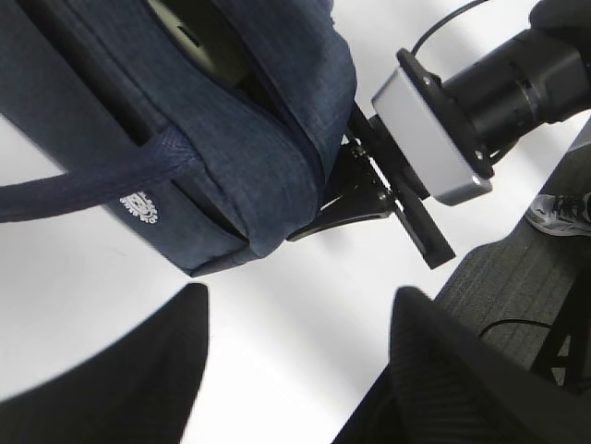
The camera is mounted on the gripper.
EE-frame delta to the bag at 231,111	0.029 meters left, 0.043 meters up, 0.084 meters forward.
